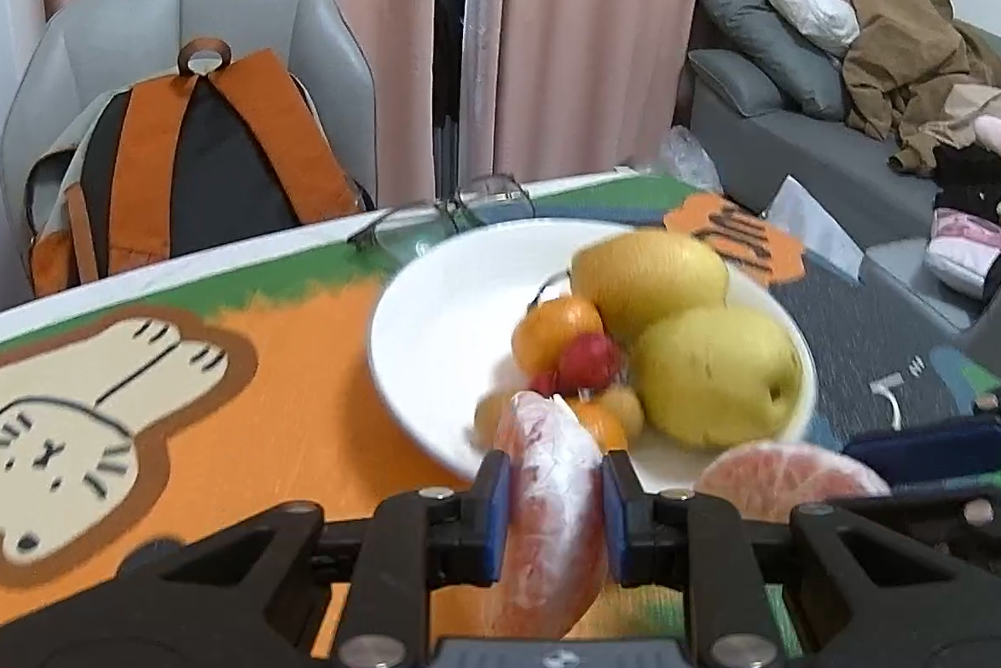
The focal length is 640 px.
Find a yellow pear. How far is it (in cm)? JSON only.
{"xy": [714, 372], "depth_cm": 23.9}
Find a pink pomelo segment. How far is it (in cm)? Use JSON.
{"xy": [766, 476], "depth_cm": 16.9}
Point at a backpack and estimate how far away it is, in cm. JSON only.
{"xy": [188, 160], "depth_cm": 53.9}
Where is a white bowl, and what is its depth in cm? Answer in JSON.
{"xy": [444, 318], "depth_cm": 30.6}
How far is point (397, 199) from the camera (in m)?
1.610
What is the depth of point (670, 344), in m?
0.255
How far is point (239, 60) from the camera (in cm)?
59.0
